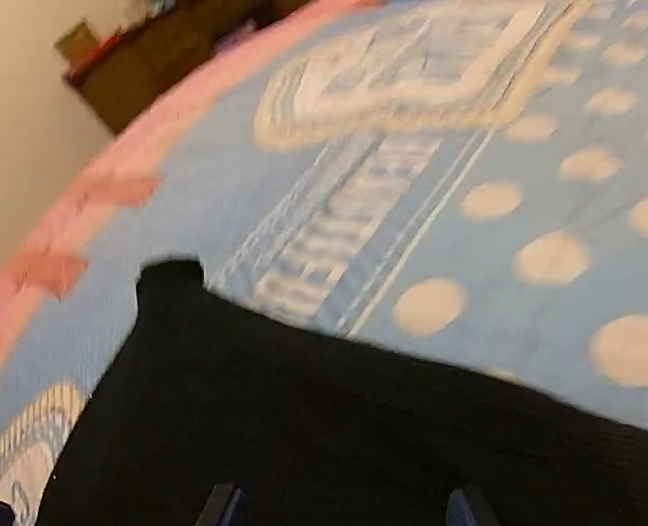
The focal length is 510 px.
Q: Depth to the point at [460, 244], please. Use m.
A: around 0.226 m
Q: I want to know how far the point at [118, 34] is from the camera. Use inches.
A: around 69.5 in
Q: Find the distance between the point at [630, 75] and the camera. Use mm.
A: around 271 mm
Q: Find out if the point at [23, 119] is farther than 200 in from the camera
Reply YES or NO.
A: NO
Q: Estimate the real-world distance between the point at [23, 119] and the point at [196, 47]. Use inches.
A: around 33.0 in
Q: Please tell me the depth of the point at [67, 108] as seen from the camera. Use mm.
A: around 2061 mm
